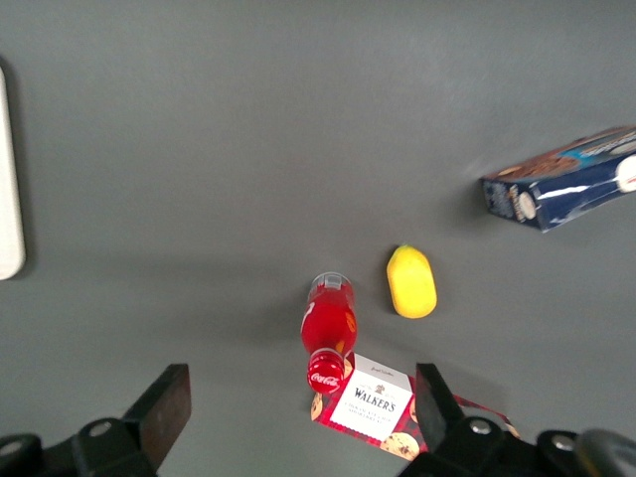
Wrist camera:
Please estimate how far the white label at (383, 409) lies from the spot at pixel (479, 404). 13.7 centimetres
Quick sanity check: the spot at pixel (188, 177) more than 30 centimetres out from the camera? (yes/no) Yes
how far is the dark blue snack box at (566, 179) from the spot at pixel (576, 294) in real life 21.1 centimetres
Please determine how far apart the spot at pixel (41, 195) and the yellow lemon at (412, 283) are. 44.0 centimetres
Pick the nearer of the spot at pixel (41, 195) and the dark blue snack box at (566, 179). The dark blue snack box at (566, 179)
